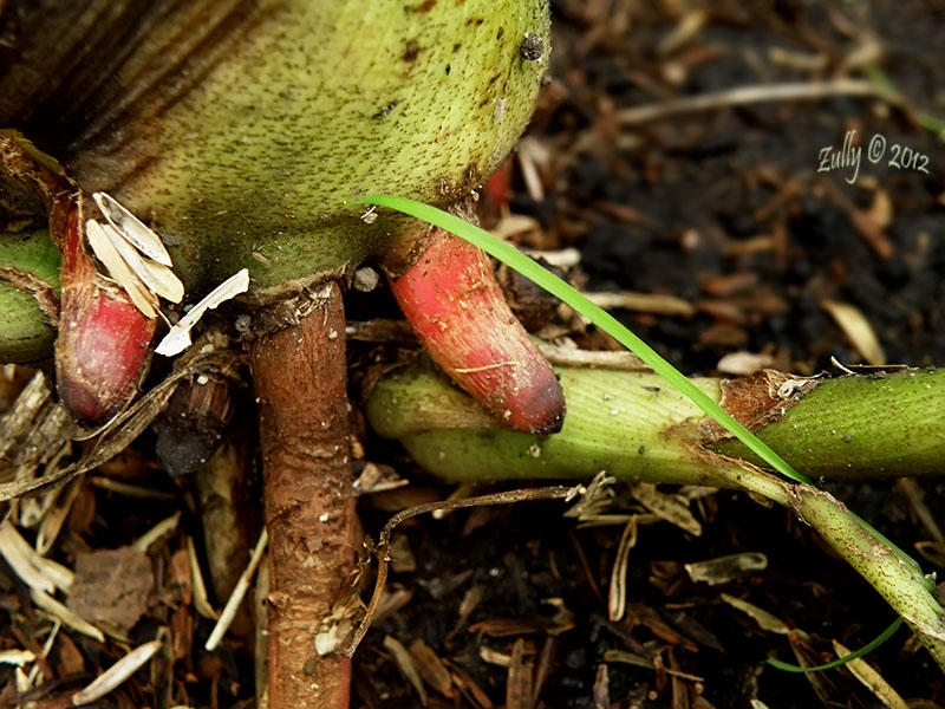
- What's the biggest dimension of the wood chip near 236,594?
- 1.7 centimeters
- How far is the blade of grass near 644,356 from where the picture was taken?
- 16.3 centimeters
